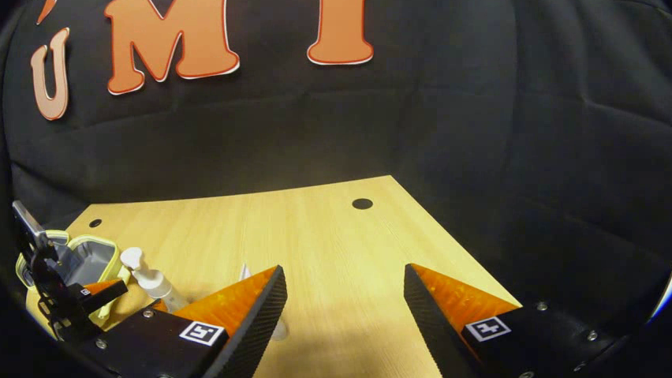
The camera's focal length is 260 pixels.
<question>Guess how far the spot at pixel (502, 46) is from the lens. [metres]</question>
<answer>0.470</answer>
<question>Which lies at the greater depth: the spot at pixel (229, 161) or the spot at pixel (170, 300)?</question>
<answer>spot at pixel (229, 161)</answer>
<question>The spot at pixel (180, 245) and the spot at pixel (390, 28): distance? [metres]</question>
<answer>0.787</answer>
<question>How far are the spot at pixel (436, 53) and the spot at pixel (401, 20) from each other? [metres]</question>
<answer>0.151</answer>
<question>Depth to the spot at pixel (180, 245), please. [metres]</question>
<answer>0.486</answer>
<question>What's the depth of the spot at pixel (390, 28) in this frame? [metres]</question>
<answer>0.511</answer>
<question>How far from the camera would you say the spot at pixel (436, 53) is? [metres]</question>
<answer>0.578</answer>
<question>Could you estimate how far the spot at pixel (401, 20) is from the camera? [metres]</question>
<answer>0.504</answer>
